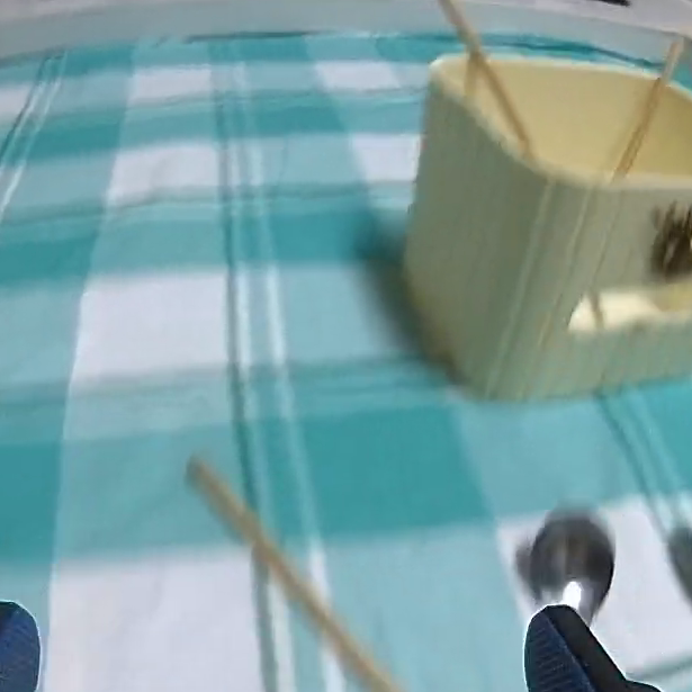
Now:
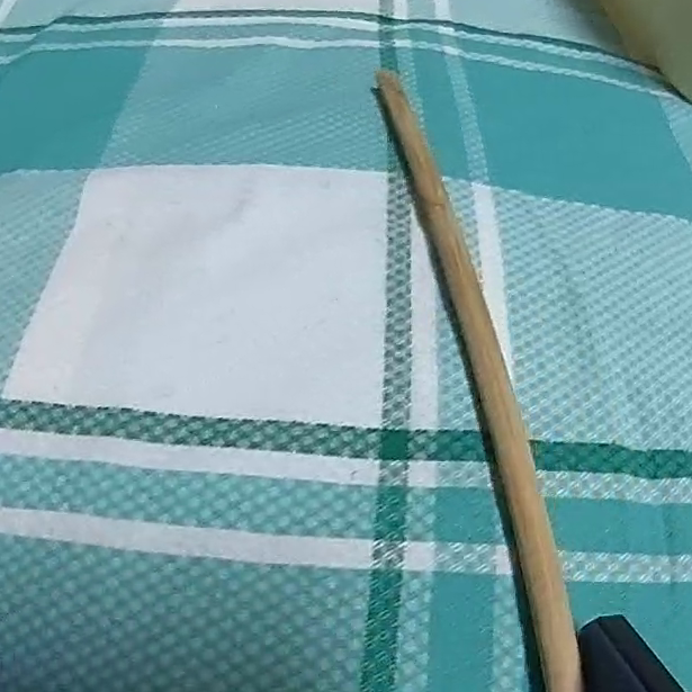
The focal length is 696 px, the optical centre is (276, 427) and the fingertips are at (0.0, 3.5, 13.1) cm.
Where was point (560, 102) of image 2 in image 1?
[372, 440]
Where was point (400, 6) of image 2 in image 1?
[245, 350]
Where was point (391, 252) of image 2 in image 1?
[259, 612]
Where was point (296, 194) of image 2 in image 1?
[193, 572]
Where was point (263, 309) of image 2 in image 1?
[187, 669]
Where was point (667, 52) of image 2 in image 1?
[458, 346]
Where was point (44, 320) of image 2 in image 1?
out of view
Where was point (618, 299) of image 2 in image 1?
[414, 611]
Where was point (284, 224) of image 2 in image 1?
[188, 601]
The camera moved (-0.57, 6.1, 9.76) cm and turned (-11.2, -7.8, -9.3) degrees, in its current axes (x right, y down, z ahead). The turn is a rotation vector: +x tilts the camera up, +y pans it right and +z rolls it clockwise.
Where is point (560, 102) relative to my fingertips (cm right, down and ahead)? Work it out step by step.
Match in image 1: (372, 440)
Lens distortion: too large to triangulate
Depth by eye ≈ 19.2 cm
Right of the camera ≈ 9.1 cm
Down from the camera ≈ -10.4 cm
Offset = (right, down, depth) - fingertips = (9.1, -10.4, 19.2) - (0.0, 3.5, 13.1) = (9.1, -13.9, 6.1) cm
Would the fingertips close on that exact spot? no
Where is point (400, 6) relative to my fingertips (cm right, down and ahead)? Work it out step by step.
Match in image 1: (245, 350)
Lens distortion: too large to triangulate
Depth by eye ≈ 22.5 cm
Right of the camera ≈ 4.6 cm
Down from the camera ≈ -15.9 cm
Offset = (right, down, depth) - fingertips = (4.6, -15.9, 22.5) - (0.0, 3.5, 13.1) = (4.6, -19.4, 9.4) cm
Would the fingertips close on that exact spot? no
